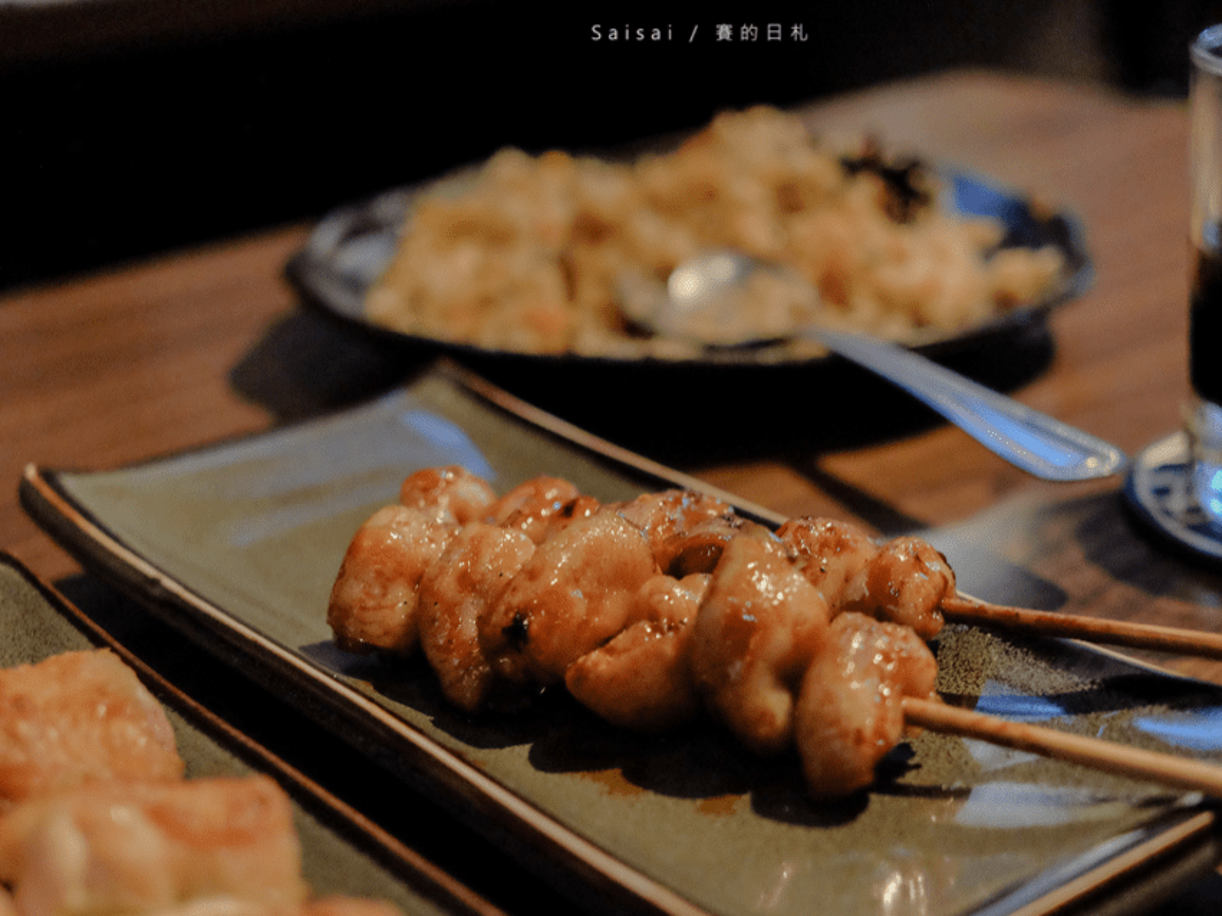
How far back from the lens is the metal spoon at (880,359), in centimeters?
55.2
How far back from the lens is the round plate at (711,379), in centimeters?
55.5
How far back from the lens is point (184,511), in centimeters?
50.2
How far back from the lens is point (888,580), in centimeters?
42.7
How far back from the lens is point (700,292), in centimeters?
63.9
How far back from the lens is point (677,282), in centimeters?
64.5
